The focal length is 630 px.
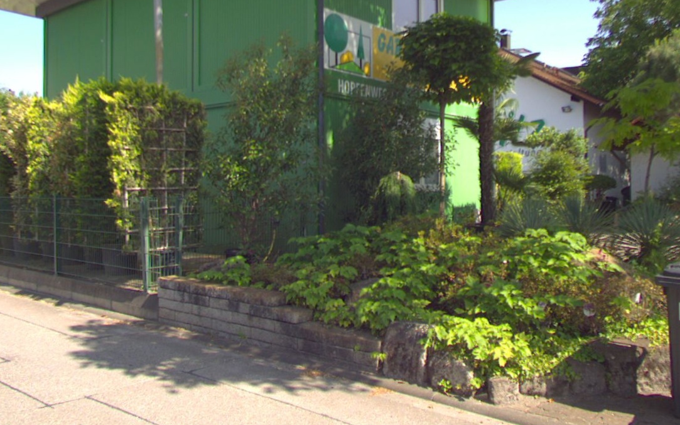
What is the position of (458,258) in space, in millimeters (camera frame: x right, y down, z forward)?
(1081, 403, 5860)

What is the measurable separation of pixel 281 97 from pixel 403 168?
88.5 inches

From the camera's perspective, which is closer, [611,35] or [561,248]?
[561,248]

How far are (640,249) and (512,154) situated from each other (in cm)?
552

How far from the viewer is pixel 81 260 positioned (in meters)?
8.10

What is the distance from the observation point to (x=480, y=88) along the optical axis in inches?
385

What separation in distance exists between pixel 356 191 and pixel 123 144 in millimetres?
3724

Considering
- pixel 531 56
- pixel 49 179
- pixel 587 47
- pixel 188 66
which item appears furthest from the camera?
pixel 587 47

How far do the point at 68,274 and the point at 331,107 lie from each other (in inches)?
179

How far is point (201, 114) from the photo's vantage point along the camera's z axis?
27.0 ft

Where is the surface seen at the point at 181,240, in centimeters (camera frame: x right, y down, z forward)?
(-191, 33, 751)

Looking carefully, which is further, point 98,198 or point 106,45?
point 106,45

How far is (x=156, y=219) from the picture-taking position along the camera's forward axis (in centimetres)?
768

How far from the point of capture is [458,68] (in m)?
9.61

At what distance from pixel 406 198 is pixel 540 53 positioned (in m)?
4.21

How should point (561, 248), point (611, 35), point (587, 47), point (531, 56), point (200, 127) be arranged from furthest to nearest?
point (587, 47) → point (611, 35) → point (531, 56) → point (200, 127) → point (561, 248)

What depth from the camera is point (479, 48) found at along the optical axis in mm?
9667

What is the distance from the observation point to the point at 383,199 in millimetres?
8974

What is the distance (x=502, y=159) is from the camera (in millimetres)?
12225

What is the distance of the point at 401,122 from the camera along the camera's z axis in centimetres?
936

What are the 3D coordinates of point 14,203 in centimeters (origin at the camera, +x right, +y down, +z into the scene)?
(-517, -14, 968)

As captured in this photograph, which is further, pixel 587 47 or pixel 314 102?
pixel 587 47

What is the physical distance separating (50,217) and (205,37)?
4.12 m
